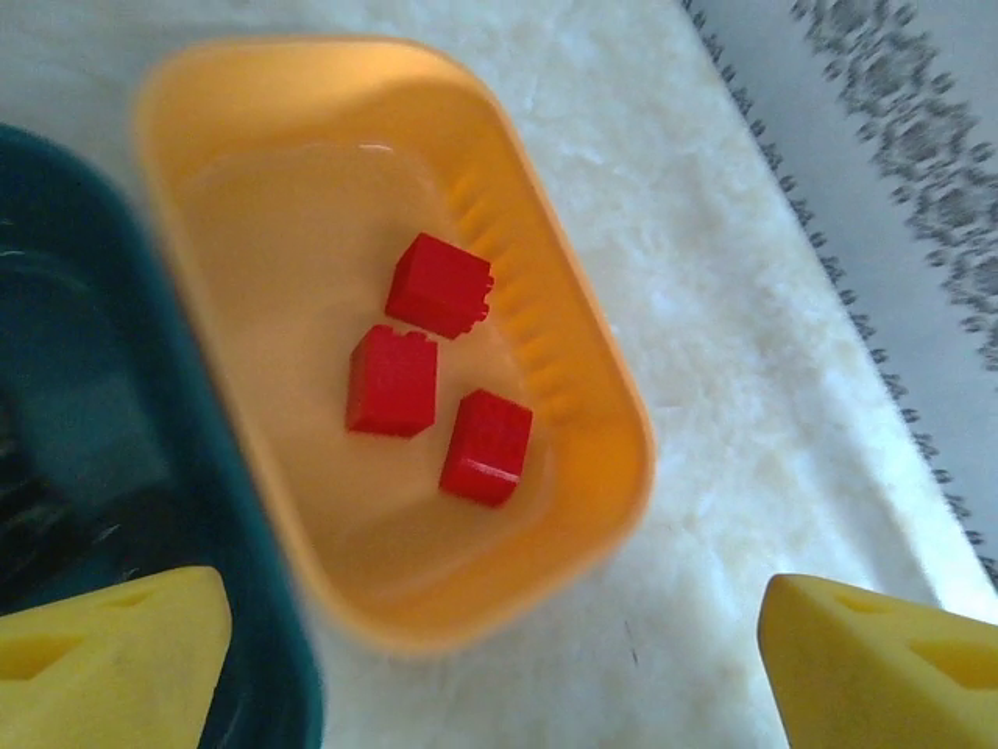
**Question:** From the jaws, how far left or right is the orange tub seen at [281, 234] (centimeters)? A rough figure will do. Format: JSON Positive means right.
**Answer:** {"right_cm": -10}

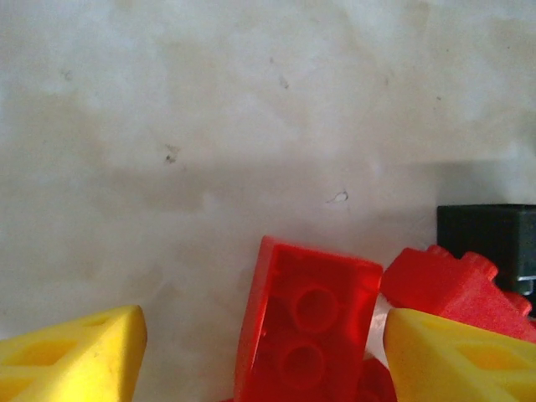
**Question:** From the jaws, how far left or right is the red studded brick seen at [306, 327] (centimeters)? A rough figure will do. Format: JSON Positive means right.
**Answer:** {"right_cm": 1}

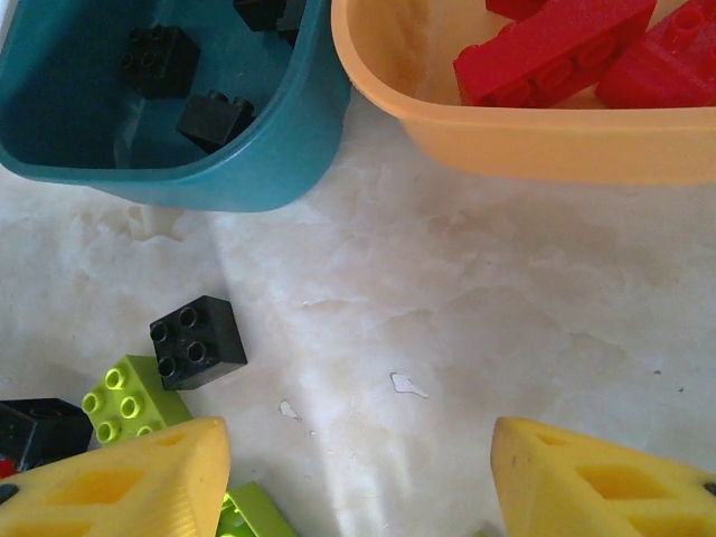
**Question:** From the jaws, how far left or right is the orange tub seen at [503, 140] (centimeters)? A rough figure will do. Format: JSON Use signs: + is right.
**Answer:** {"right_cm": 4}

